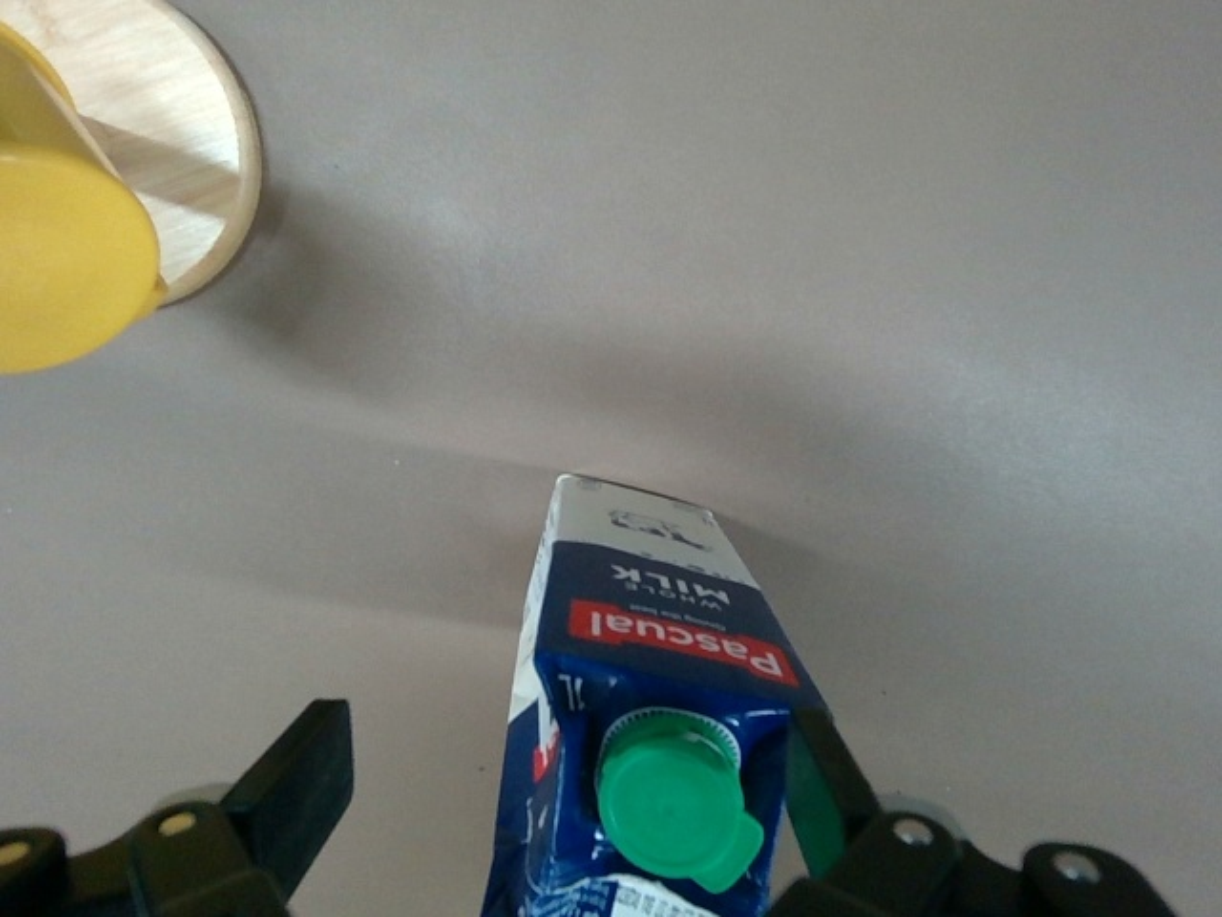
With respect to the wooden disc at <163, 104>, the green cap at <673, 812> is positioned to the right in the frame.
the depth move for the wooden disc at <163, 104> to reach the yellow cup at <79, 237>, relative to the camera, is closer
direction to move the green cap at <673, 812> to reach the yellow cup at <79, 237>, left or right: left
the depth move for the wooden disc at <163, 104> to reach the green cap at <673, 812>, relative to the camera, is closer
